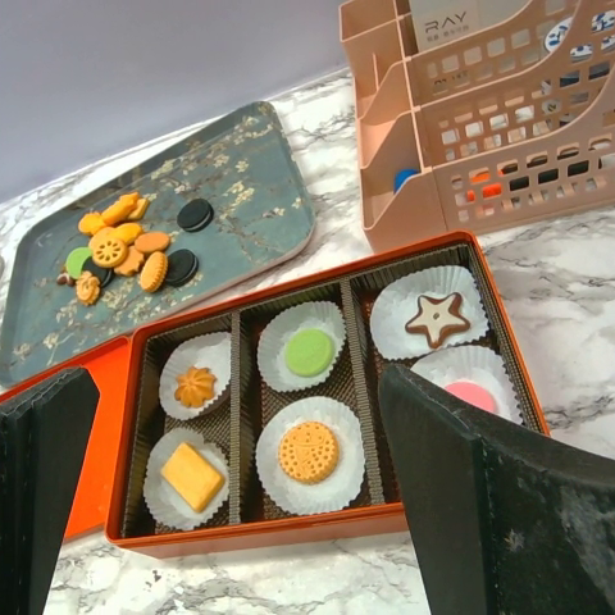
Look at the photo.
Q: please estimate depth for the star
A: around 40.3 cm
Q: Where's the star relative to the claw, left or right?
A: right
